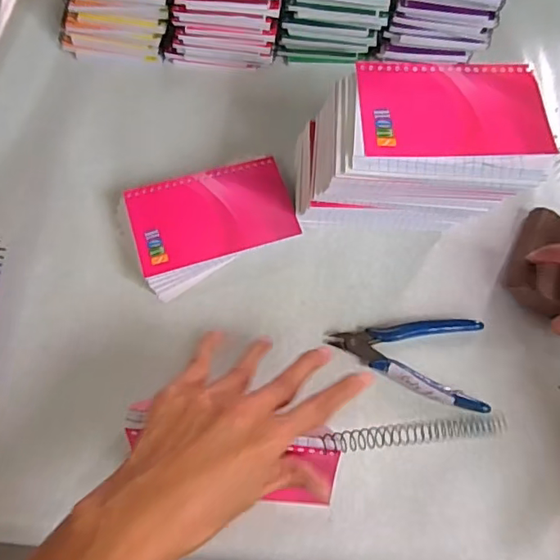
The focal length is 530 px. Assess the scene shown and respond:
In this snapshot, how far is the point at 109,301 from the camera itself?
0.42 meters

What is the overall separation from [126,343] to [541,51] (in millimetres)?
490

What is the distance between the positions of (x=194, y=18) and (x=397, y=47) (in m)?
0.19

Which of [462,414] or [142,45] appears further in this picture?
[142,45]

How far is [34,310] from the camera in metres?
0.41

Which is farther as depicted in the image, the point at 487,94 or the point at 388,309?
the point at 388,309

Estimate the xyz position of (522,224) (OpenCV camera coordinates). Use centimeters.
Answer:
(21.1, -4.8, 46.2)

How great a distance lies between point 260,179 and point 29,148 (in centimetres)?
21.1

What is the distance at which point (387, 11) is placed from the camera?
0.47 metres

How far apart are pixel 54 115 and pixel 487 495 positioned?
47.9 cm

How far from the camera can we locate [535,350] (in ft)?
1.39

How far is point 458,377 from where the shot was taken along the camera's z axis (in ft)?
1.34

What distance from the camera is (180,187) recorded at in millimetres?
440

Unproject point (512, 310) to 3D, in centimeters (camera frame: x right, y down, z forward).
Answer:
(19.0, 2.5, 43.4)

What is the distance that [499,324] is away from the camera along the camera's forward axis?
1.409ft

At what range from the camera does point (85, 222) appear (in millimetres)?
450

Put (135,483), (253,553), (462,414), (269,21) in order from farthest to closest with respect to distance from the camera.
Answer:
(269,21) → (462,414) → (253,553) → (135,483)

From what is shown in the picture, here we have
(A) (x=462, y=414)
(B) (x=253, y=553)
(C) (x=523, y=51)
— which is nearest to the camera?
(B) (x=253, y=553)

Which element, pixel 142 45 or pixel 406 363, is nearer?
pixel 406 363

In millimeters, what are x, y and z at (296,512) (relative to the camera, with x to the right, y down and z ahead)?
(12, 161, 367)

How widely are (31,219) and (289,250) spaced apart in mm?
219

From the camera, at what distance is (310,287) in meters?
0.43

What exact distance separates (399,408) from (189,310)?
179mm
